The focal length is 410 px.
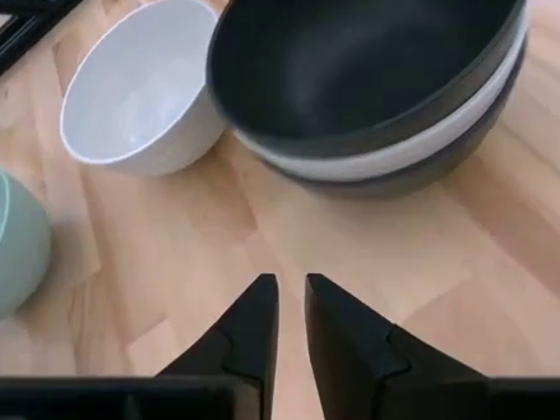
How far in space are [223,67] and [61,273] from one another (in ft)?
0.83

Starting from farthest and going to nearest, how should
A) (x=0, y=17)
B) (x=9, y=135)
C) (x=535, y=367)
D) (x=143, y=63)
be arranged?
1. (x=0, y=17)
2. (x=9, y=135)
3. (x=143, y=63)
4. (x=535, y=367)

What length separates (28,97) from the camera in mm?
518

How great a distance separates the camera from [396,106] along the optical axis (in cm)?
23.7

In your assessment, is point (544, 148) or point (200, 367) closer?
point (200, 367)

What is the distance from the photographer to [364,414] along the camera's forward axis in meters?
0.07

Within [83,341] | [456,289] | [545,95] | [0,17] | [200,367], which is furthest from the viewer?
[0,17]

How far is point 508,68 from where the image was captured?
18.1 centimetres

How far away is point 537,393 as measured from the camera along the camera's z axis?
1.39 inches

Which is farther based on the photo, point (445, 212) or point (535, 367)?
point (445, 212)

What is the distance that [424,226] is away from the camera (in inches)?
9.78

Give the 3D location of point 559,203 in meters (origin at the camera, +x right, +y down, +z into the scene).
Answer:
(0.147, -0.003, 0.225)

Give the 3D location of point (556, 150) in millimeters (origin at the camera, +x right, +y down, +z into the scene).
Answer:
(152, -33, 236)

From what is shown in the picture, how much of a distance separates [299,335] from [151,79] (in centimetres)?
25.4

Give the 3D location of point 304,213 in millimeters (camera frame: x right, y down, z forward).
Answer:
(16, 3, 284)

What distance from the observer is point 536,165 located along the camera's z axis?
0.779ft

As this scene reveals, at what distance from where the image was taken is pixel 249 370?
0.06 metres

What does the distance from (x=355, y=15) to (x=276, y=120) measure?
84mm

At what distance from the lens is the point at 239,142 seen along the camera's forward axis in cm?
33.5

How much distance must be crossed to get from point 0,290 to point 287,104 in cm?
25.6

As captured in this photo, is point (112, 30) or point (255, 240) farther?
point (112, 30)

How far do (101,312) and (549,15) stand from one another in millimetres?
378

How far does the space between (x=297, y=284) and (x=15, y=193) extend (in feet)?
0.79
